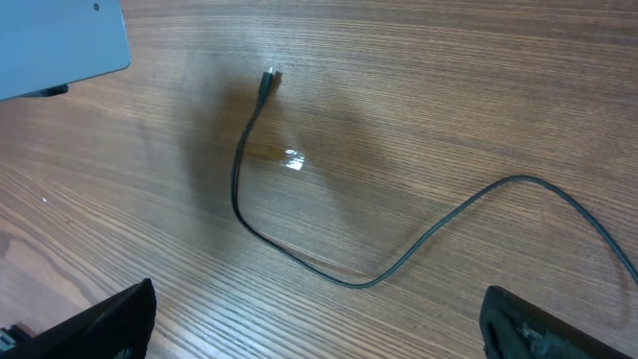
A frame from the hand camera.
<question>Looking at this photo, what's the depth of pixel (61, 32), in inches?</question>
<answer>8.1 inches</answer>
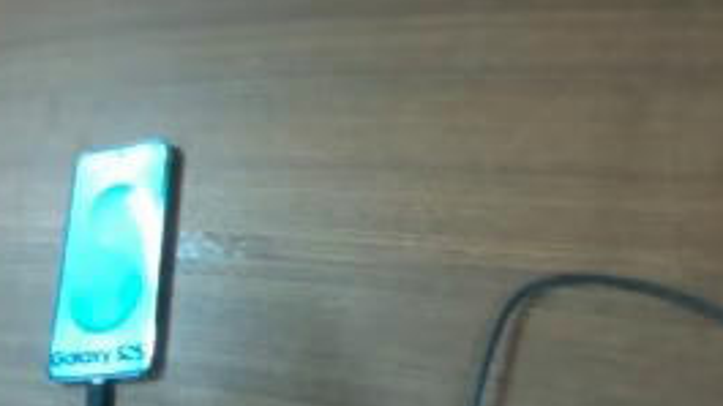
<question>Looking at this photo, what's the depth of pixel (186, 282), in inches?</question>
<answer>19.9 inches</answer>
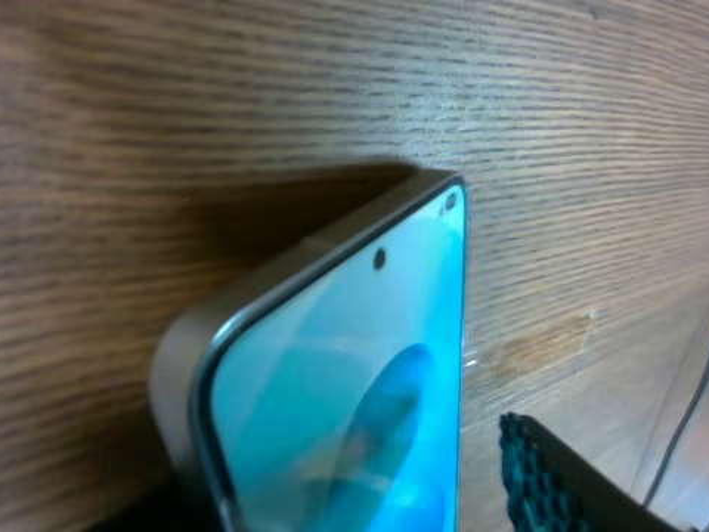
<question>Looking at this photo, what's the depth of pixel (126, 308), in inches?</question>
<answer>3.0 inches</answer>
